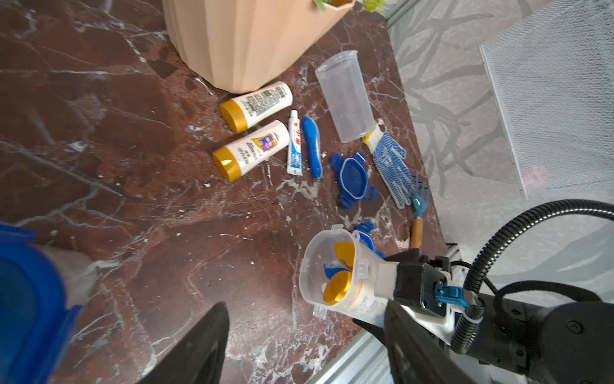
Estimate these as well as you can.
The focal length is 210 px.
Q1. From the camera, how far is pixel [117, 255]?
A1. 21.7 centimetres

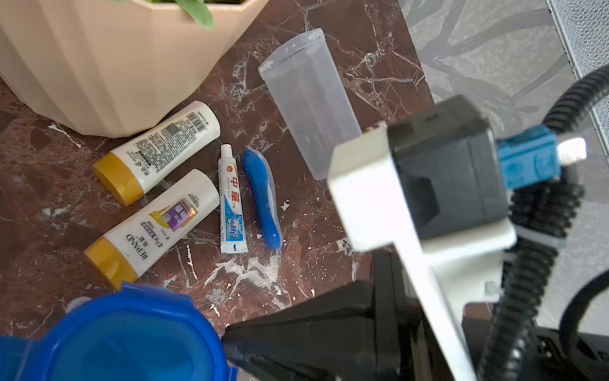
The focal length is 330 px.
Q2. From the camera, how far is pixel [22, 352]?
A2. 11.3 centimetres

